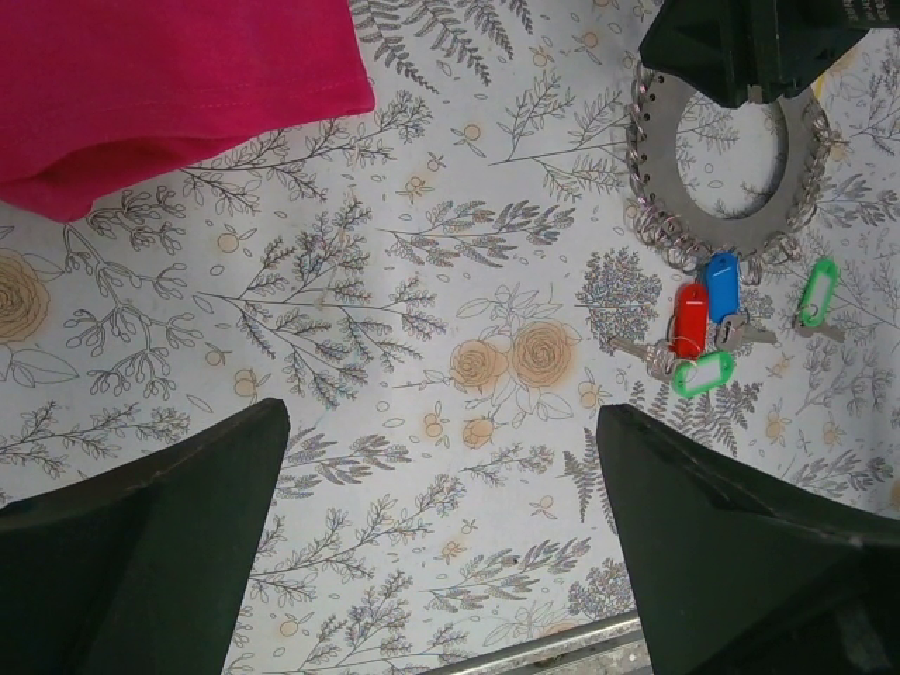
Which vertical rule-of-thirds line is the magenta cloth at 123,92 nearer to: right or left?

left

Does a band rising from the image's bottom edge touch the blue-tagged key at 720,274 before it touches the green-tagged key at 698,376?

no

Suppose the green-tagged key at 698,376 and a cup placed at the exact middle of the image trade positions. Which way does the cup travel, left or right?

right

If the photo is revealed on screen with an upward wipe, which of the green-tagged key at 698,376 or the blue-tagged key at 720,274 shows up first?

the green-tagged key

